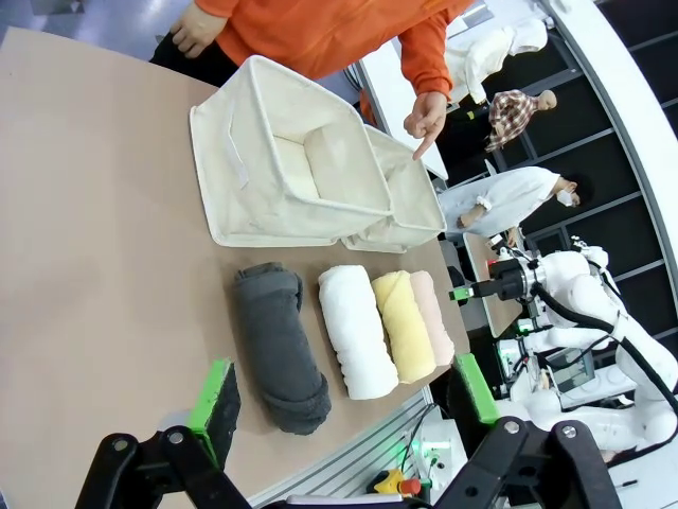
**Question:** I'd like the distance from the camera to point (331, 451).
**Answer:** Looks like 509 millimetres.

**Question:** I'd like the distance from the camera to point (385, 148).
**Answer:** Looks like 843 millimetres.

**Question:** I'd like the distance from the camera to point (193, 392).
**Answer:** Looks like 377 millimetres.

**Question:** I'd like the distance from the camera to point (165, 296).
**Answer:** Looks like 392 millimetres.

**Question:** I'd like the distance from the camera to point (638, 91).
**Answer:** Looks like 2841 millimetres.

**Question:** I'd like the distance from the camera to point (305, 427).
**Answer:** Looks like 425 millimetres.

